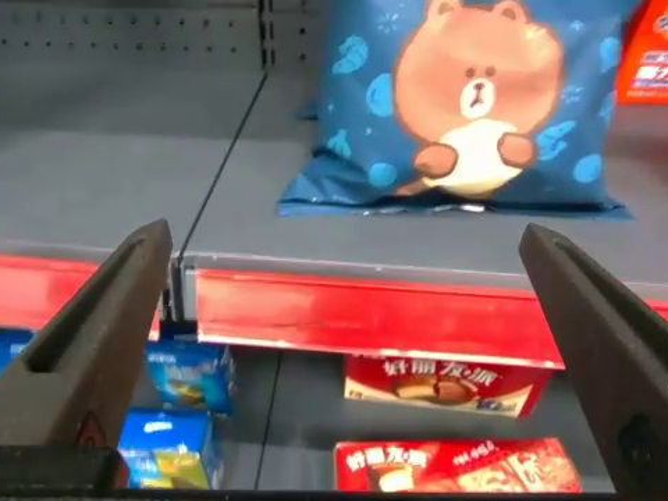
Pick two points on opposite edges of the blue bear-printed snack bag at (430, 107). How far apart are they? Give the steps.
True size ≈ 16.2 cm
Edge pixels: (317, 107), (613, 107)
Size in the image = 613 − 317 = 296 px
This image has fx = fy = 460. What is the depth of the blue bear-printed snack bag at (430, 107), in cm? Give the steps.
Distance from the camera = focal length × true size ÷ size in the image = 460 × 16.2 ÷ 296 = 25.2 cm
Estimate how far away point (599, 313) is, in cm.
9.0
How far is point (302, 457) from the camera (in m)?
0.580
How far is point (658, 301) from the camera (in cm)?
23.6
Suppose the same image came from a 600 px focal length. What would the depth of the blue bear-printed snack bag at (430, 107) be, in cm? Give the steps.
Distance from the camera = focal length × true size ÷ size in the image = 600 × 16.2 ÷ 296 = 32.8 cm
